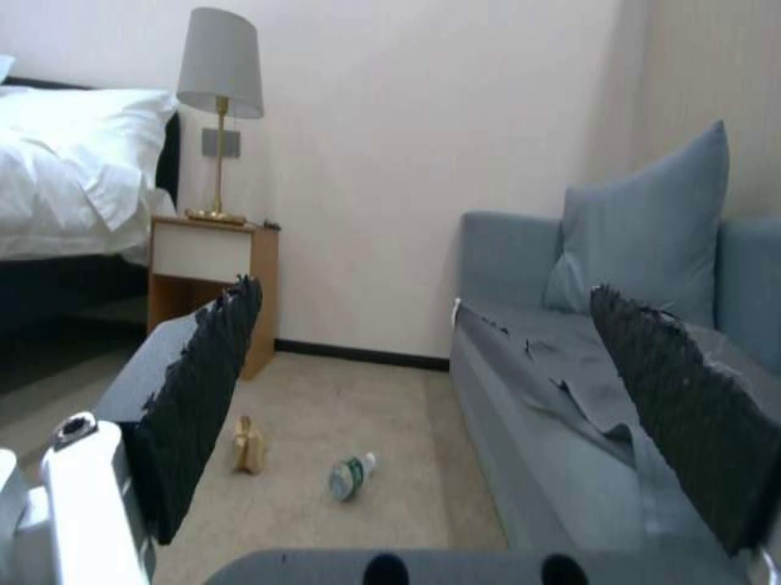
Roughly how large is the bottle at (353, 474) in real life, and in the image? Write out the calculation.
True size ≈ 7.5 cm
Endpoints: (337, 463), (363, 482)
Size in the image = √((363 − 337)² + (482 − 463)²) = 32 px
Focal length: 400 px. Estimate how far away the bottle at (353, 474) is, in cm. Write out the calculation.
Depth = focal length × true size / size in the image = 400 × 7.5 / 32 = 93.8 cm
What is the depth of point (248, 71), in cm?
152.2
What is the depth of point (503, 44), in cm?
181.0
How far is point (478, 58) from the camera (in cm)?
181.7
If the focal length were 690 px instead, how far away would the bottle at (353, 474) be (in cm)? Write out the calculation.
Depth = focal length × true size / size in the image = 690 × 7.5 / 32 = 161.7 cm
